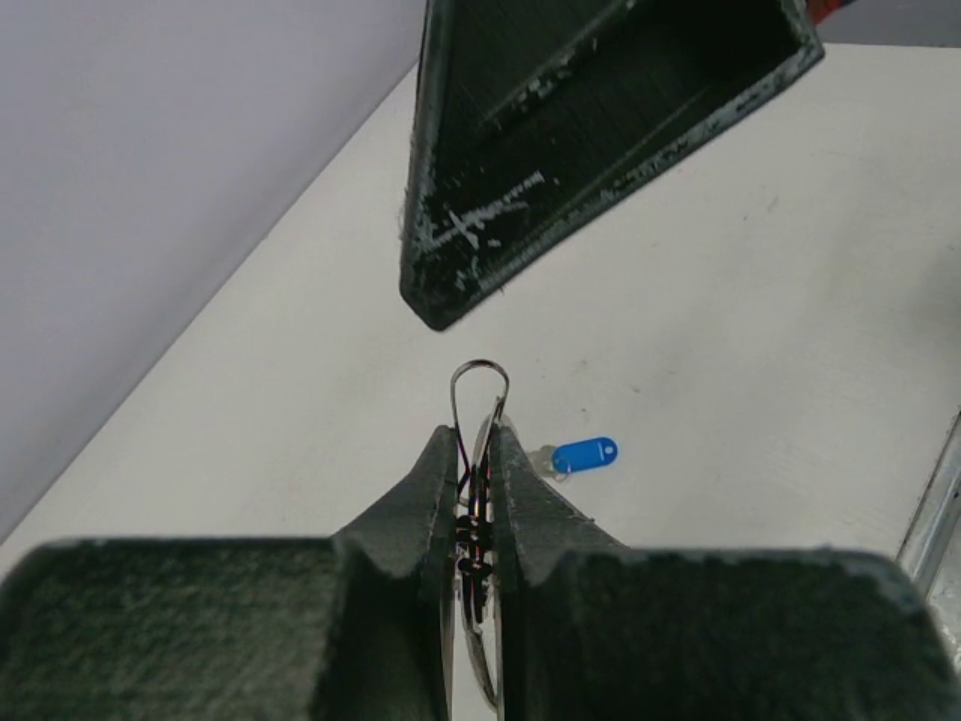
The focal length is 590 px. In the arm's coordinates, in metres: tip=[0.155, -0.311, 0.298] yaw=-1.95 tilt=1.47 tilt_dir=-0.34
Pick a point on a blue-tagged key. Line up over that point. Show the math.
Blue-tagged key: at (578, 457)
Where the gripper would land: (629, 627)
Offset right in the picture ≈ -0.022 m
Offset up in the picture ≈ 0.116 m
Picture right, in the arm's axes = (cos(yaw), sin(yaw)) = (cos(-1.95), sin(-1.95)) = (-0.370, -0.929)
Picture up, in the arm's axes = (-sin(yaw), cos(yaw)) = (0.929, -0.370)
Move = offset right · picture right + offset up · picture up = -0.022 · (-0.370, -0.929) + 0.116 · (0.929, -0.370) = (0.116, -0.022) m
Goal = tip + move = (0.155, -0.311) + (0.116, -0.022) = (0.271, -0.333) m
Distance to move = √(0.116² + (-0.022)²) = 0.118 m
Lined up before moving (within 0.02 m)? 0.118 ≥ 0.02, so no
